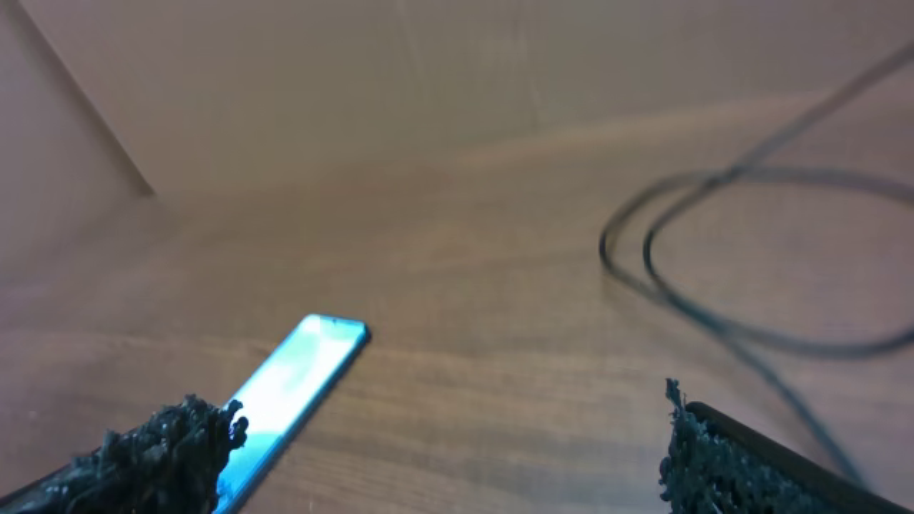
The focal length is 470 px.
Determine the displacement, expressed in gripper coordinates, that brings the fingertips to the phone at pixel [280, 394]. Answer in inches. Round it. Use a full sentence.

The TCP reaches the phone at pixel [280, 394] after a tool-frame translation of 5 inches to the left, 6 inches down and 7 inches forward.

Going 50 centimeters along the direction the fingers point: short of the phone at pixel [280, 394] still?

no

